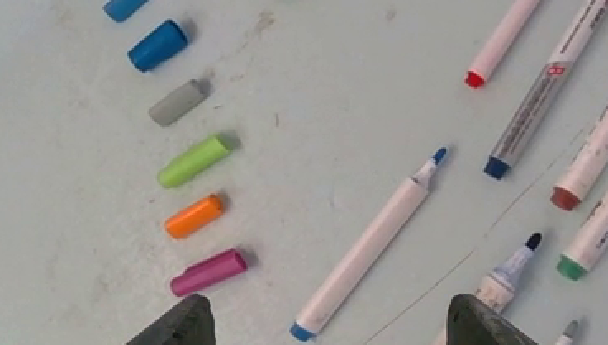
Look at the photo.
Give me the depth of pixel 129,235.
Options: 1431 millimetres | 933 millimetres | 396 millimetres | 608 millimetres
396 millimetres
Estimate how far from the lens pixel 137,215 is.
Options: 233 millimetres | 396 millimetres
396 millimetres
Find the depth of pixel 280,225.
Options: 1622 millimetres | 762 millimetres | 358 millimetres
358 millimetres
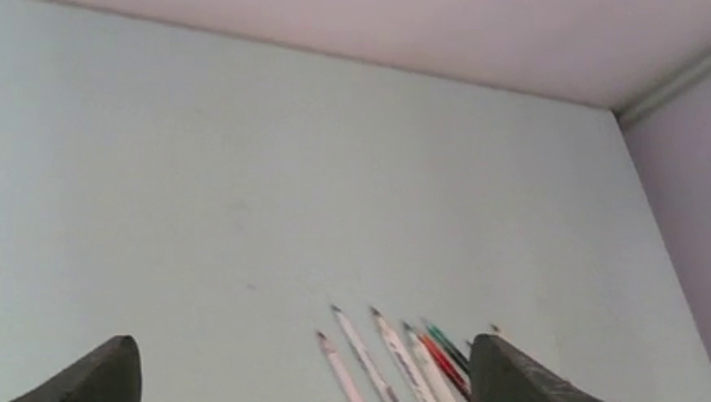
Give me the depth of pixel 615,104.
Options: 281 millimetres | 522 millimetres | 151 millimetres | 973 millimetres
973 millimetres
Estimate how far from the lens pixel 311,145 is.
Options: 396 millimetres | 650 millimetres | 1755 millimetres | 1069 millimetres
650 millimetres
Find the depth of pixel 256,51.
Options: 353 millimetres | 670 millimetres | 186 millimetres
670 millimetres
